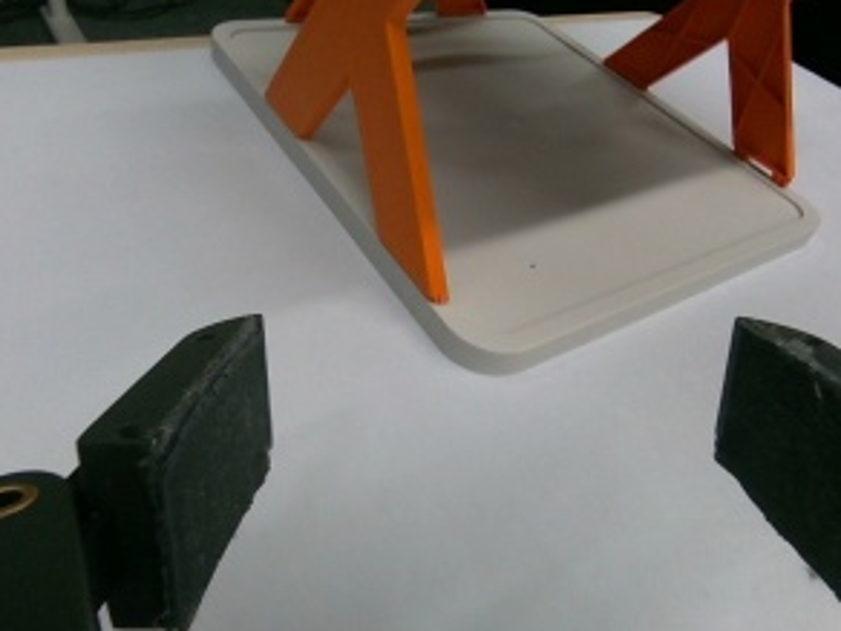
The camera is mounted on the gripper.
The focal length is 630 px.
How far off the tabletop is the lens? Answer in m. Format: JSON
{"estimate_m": 0.164}
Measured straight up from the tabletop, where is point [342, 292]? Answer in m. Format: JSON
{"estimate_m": 0.000}
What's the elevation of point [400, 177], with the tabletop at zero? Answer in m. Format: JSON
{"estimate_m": 0.045}
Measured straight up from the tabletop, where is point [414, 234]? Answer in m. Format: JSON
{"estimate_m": 0.031}
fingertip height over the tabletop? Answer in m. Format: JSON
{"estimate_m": 0.082}
